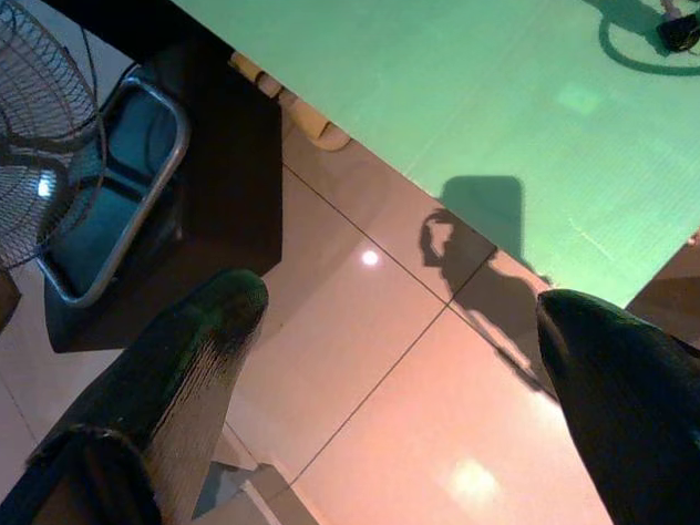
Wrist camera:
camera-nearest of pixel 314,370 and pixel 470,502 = pixel 470,502
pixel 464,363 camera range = 31.4 in
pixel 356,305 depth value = 34.9 in
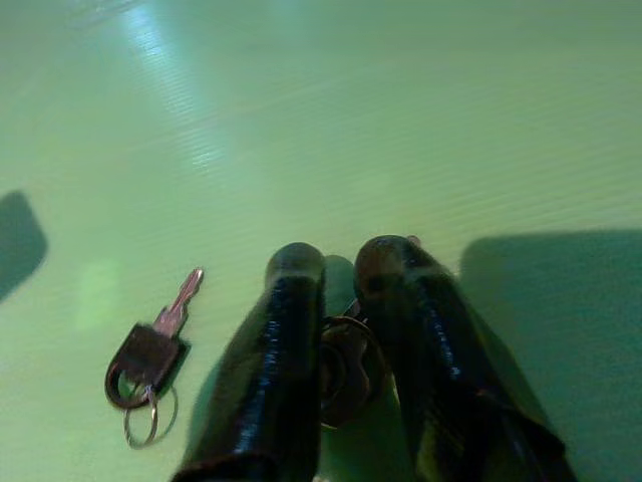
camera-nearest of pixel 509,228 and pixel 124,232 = pixel 509,228
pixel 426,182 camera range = 4.4 in
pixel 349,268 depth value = 4.0 in
